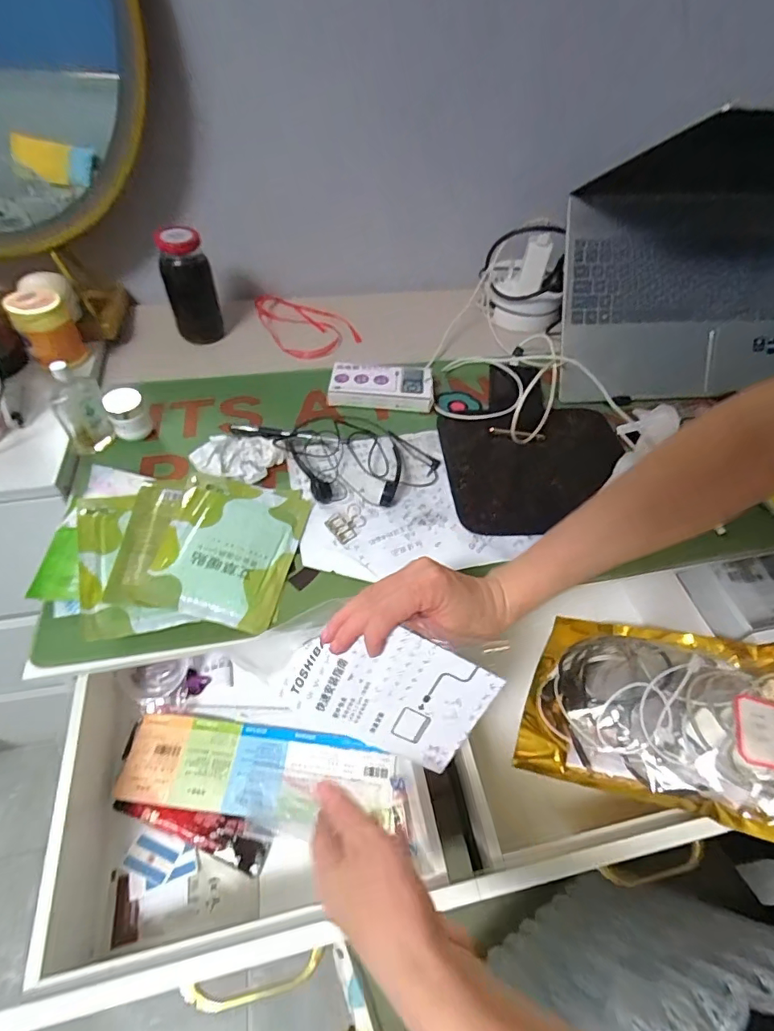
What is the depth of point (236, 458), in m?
0.543
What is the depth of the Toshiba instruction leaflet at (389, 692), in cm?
35.7
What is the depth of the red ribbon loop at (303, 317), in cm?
75.7
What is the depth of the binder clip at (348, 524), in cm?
51.7
